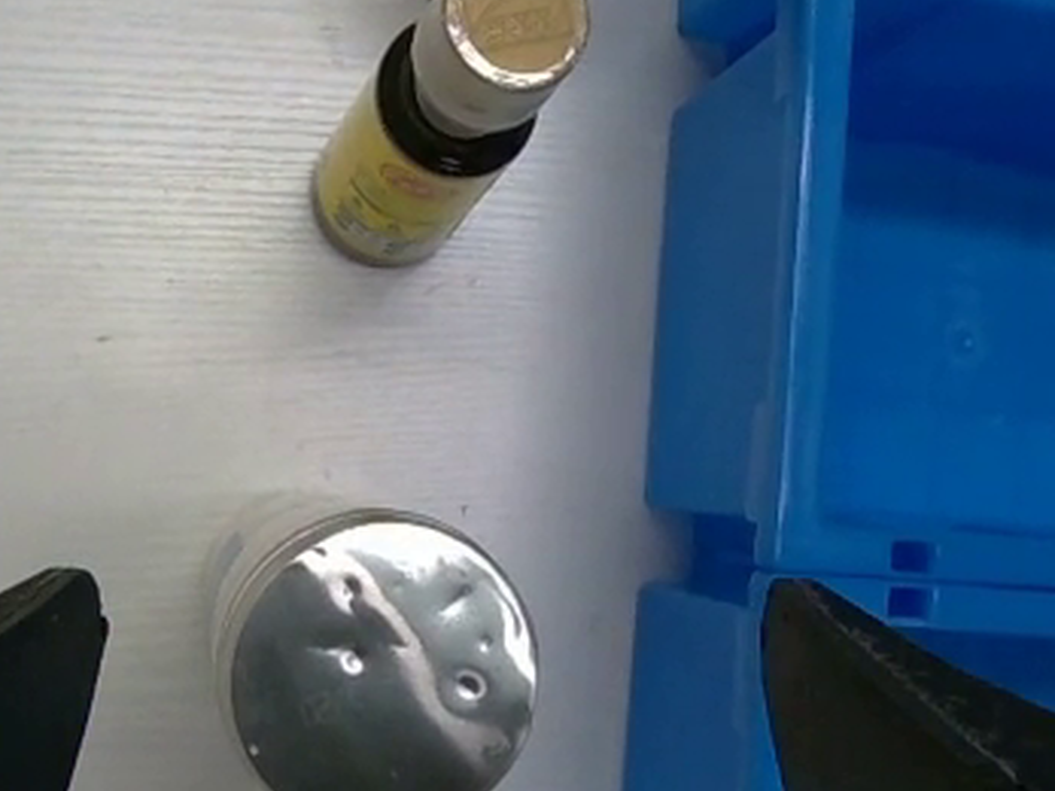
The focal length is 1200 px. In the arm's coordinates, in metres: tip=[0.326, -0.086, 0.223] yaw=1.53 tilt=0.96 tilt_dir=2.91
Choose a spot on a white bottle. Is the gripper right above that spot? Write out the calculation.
White bottle: at (384, 673)
Where the gripper would land: (346, 579)
Offset right in the image ~ 0.007 m
Offset up in the image ~ -0.017 m
Image right, in the arm's axes = (cos(yaw), sin(yaw)) = (cos(1.53), sin(1.53)) = (0.041, 0.999)
Image up, in the arm's axes = (-sin(yaw), cos(yaw)) = (-0.999, 0.041)
Move = offset right * image right + offset up * image up = 0.007 * (0.041, 0.999) + (-0.017) * (-0.999, 0.041) = (0.017, 0.006) m
Goal = tip + move = (0.326, -0.086) + (0.017, 0.006) = (0.343, -0.080) m
Distance to move = sqrt(0.017**2 + 0.006**2) = 0.018 m
Lined up (within 0.02 m)? 0.018 < 0.02, so yes
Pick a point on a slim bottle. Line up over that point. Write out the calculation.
Slim bottle: at (445, 104)
Where the gripper would land: (346, 579)
Offset right in the image ~ 0.020 m
Offset up in the image ~ 0.090 m
Image right, in the arm's axes = (cos(yaw), sin(yaw)) = (cos(1.53), sin(1.53)) = (0.041, 0.999)
Image up, in the arm's axes = (-sin(yaw), cos(yaw)) = (-0.999, 0.041)
Move = offset right * image right + offset up * image up = 0.020 * (0.041, 0.999) + 0.090 * (-0.999, 0.041) = (-0.089, 0.024) m
Goal = tip + move = (0.326, -0.086) + (-0.089, 0.024) = (0.237, -0.062) m
Distance to move = sqrt((-0.089)**2 + 0.024**2) = 0.092 m
Lined up before the move (within 0.02 m)? 0.092 >= 0.02, so no
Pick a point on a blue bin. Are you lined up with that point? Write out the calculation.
Blue bin: at (1038, 336)
Where the gripper would land: (346, 579)
Offset right in the image ~ 0.263 m
Offset up in the image ~ 0.075 m
Image right, in the arm's axes = (cos(yaw), sin(yaw)) = (cos(1.53), sin(1.53)) = (0.041, 0.999)
Image up, in the arm's axes = (-sin(yaw), cos(yaw)) = (-0.999, 0.041)
Move = offset right * image right + offset up * image up = 0.263 * (0.041, 0.999) + 0.075 * (-0.999, 0.041) = (-0.064, 0.266) m
Goal = tip + move = (0.326, -0.086) + (-0.064, 0.266) = (0.262, 0.180) m
Distance to move = sqrt((-0.064)**2 + 0.266**2) = 0.274 m
Lined up (within 0.02 m)? 0.274 >= 0.02, so no
